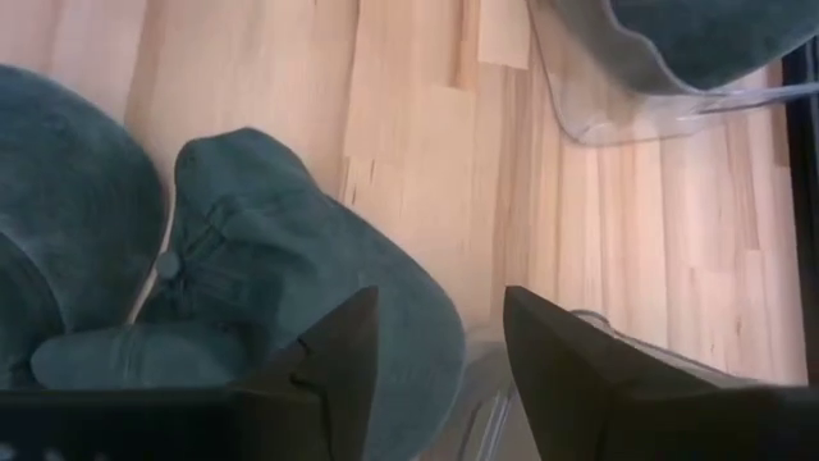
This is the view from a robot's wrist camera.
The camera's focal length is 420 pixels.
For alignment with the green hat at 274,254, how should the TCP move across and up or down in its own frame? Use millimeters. The gripper should go 78 mm to the left and 28 mm down.
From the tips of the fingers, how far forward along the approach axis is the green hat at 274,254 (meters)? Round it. Roughly 0.10 m ahead of the tips.
